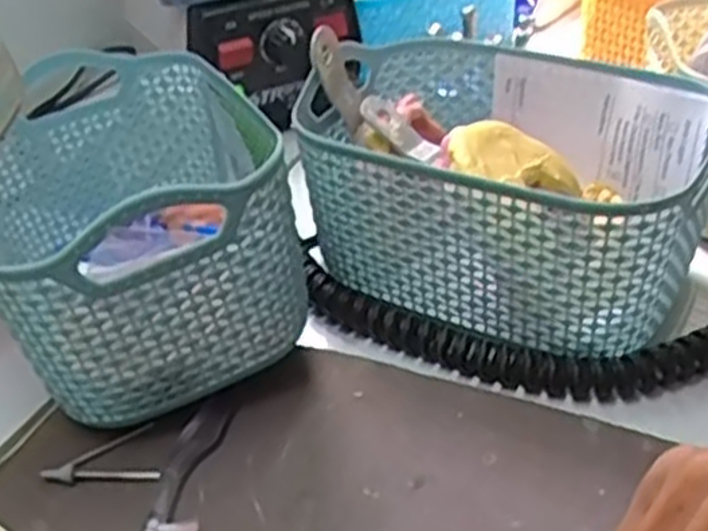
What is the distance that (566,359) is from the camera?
0.365 meters

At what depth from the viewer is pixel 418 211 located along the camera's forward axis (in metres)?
0.363

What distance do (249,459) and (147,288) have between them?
7.6 cm

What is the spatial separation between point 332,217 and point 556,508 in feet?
0.503

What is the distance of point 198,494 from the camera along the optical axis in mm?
326

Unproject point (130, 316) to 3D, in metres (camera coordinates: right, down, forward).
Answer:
(-0.075, 0.017, 0.316)

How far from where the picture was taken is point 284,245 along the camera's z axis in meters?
0.338

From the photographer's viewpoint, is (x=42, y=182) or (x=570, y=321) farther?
(x=42, y=182)

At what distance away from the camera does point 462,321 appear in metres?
0.386

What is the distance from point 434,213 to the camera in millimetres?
359

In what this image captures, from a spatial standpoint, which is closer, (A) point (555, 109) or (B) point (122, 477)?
(B) point (122, 477)

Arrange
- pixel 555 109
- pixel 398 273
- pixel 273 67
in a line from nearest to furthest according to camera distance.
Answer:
1. pixel 398 273
2. pixel 555 109
3. pixel 273 67

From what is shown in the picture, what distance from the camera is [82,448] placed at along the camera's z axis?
0.345 metres

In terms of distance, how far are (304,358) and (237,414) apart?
40mm

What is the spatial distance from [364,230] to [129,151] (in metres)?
0.139

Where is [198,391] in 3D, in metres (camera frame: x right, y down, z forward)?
(-0.058, 0.047, 0.347)

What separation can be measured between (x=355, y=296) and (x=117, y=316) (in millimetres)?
123

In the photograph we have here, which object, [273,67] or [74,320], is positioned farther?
[273,67]

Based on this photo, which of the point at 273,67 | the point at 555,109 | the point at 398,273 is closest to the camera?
the point at 398,273

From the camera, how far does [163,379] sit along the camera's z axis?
0.336 m

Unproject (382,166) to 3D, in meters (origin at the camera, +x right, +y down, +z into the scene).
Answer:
(0.011, -0.038, 0.360)

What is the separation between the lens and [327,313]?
40.5 cm

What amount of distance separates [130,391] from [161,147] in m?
0.164
